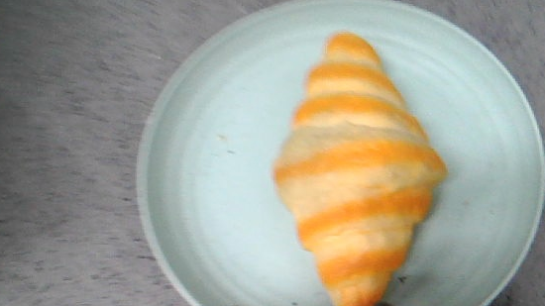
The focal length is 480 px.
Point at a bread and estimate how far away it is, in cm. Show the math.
Location: (358, 169)
Opposite edges: (287, 206), (426, 135)
Span in the image = √((426 - 287)² + (206 - 135)²) = 156 px
Actual span ≈ 7.7 cm
Distance = focal length × actual span / span in the image = 480 × 7.7 / 156 = 23.7 cm
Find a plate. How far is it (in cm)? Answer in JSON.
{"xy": [219, 227], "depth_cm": 26.0}
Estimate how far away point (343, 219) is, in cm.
22.1
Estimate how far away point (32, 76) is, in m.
0.31
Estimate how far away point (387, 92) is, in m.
0.25
